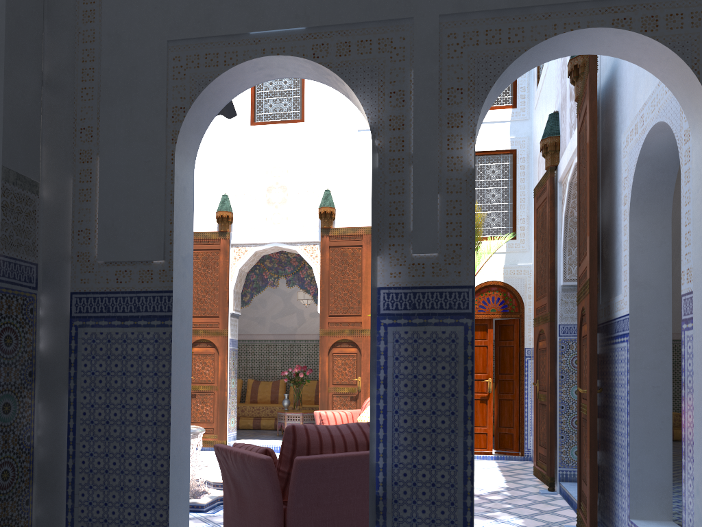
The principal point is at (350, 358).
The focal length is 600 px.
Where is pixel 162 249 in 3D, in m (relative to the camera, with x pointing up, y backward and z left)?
(0.38, -2.11, 0.66)

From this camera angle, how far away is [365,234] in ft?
21.7

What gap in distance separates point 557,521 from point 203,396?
14.4 feet

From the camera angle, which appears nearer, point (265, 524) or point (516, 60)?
point (516, 60)

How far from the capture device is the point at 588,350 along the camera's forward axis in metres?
3.03

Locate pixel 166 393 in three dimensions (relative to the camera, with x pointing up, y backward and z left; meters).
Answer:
(-0.12, -2.10, 0.65)

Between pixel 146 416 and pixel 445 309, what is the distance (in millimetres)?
1101

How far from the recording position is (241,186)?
696cm

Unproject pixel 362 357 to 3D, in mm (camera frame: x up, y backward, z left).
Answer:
(14, -6597, -132)

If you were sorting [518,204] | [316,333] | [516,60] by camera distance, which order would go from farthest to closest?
1. [316,333]
2. [518,204]
3. [516,60]

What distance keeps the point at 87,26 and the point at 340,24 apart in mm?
946

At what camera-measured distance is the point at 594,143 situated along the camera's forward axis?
3.02 meters

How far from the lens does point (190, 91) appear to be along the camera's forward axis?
211cm

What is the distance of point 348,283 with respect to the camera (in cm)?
665

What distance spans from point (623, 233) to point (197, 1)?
208 centimetres

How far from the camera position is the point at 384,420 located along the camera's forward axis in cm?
196

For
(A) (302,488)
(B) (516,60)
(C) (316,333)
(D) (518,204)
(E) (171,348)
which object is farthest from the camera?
(C) (316,333)

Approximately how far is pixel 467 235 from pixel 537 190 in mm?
3520

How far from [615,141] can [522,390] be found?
366cm

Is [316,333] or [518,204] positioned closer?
[518,204]

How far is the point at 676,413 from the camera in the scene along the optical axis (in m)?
7.61

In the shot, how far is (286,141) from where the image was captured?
6.88 metres
